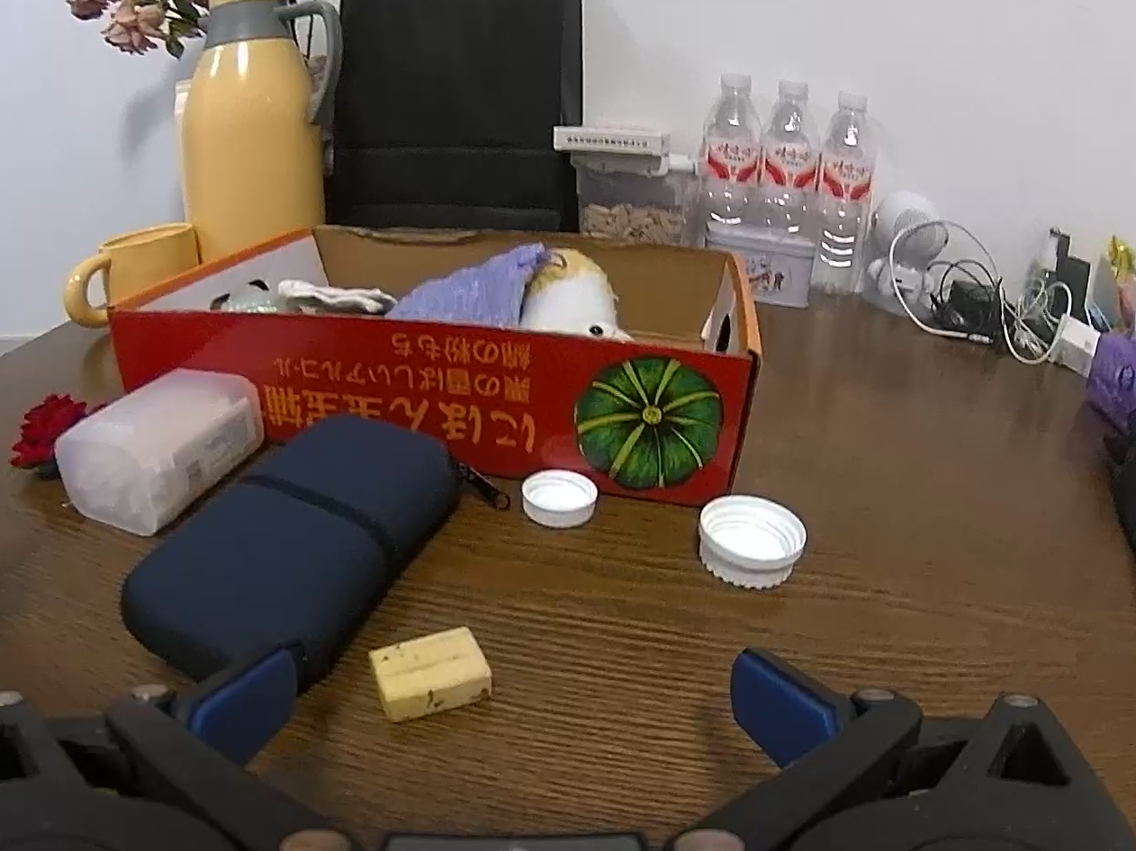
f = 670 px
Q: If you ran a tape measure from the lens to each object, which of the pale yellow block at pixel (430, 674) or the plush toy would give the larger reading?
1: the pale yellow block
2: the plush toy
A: 2
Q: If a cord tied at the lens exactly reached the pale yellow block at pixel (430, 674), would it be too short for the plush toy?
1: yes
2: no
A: 1
